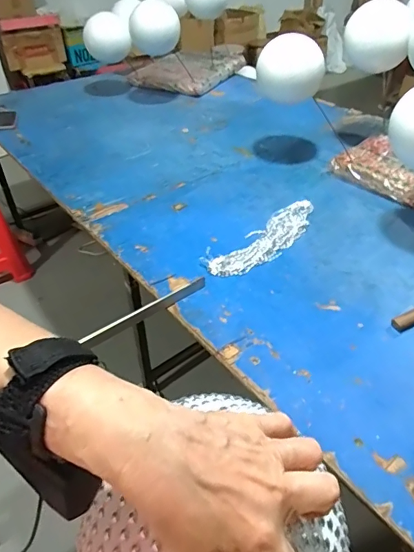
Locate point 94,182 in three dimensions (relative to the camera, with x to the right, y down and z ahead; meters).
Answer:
(-0.342, -0.287, 1.287)

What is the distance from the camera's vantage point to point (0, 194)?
264.5cm

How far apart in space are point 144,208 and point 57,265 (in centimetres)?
122.8

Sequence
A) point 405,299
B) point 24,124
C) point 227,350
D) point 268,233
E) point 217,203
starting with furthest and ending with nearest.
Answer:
1. point 24,124
2. point 217,203
3. point 268,233
4. point 405,299
5. point 227,350

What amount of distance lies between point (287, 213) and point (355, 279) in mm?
287

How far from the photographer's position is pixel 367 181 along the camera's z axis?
4.069ft

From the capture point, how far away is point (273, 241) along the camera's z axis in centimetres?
104.9

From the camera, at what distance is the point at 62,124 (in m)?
1.670

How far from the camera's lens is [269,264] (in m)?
0.993

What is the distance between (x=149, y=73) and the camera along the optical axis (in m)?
2.086

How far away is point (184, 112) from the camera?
5.798 feet

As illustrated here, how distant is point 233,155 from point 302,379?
2.886 ft

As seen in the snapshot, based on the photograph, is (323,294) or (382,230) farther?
(382,230)

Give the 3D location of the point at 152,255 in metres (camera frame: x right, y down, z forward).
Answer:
(-0.130, -0.052, 1.024)

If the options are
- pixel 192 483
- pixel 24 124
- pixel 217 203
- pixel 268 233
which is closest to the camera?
pixel 192 483

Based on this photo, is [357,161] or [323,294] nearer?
[323,294]

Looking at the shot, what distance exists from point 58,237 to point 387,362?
6.280 ft

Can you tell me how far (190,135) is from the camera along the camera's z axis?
5.155 ft

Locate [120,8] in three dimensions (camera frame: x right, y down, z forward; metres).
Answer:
(-0.429, -1.321, 1.991)

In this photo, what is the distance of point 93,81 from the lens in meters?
2.072

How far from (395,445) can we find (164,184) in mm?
882

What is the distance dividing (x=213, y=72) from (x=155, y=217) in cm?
127.2

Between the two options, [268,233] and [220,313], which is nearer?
[220,313]
